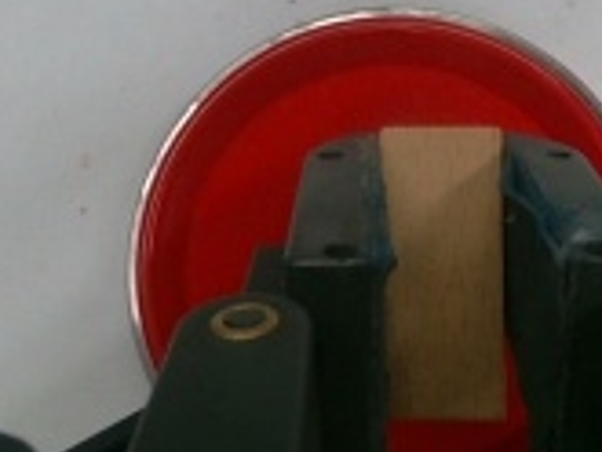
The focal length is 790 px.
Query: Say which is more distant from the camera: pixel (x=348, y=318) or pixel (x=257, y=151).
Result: Pixel (x=257, y=151)
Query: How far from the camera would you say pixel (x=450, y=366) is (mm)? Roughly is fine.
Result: 100 millimeters
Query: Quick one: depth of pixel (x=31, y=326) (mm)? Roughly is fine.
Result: 142 millimeters
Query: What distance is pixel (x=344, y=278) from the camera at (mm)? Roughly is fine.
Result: 82 millimeters
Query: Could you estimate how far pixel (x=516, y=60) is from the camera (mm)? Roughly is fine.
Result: 115 millimeters
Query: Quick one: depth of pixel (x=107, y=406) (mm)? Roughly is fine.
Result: 137 millimeters
